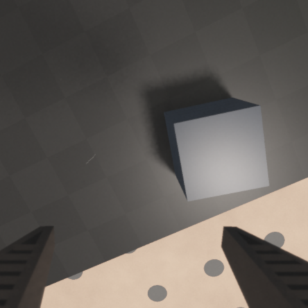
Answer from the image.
Operator: Does the ray from the fingers go within 40 mm of the block? True or false?
Robot: false
Operator: Along the gripper's pointing direction, would the block lie beyond a 40 mm advance? True or false?
Robot: true
